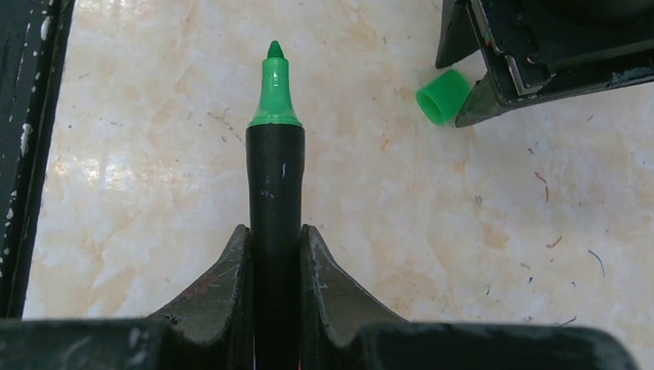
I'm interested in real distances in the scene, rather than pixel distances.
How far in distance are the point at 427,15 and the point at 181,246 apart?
0.740 ft

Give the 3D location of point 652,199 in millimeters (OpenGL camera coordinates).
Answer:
(245, -11, -350)

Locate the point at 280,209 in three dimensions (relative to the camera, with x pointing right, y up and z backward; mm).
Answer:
(-12, -6, -116)

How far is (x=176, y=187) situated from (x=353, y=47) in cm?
14.4

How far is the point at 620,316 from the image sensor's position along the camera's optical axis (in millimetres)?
326

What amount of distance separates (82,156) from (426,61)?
22.5 cm

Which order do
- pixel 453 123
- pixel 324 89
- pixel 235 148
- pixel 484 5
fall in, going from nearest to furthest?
pixel 484 5 < pixel 235 148 < pixel 324 89 < pixel 453 123

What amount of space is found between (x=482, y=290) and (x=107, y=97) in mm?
260

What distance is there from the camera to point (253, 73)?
26.7 centimetres

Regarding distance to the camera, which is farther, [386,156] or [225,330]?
[386,156]

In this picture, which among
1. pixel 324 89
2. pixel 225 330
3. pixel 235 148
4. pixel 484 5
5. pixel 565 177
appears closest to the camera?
pixel 225 330

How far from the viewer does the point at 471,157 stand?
306 millimetres

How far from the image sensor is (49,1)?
0.234 meters

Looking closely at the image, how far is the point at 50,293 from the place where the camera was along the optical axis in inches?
8.59

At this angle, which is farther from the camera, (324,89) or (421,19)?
(421,19)

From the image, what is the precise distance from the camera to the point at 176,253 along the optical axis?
24.0 centimetres

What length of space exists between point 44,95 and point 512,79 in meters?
0.241

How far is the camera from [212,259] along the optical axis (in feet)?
0.806

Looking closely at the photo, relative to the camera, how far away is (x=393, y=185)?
28.6 centimetres

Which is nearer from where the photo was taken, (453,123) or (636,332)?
(453,123)

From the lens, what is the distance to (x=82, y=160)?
0.231 meters

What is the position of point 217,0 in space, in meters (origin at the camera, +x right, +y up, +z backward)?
(-0.068, 0.114, -0.266)
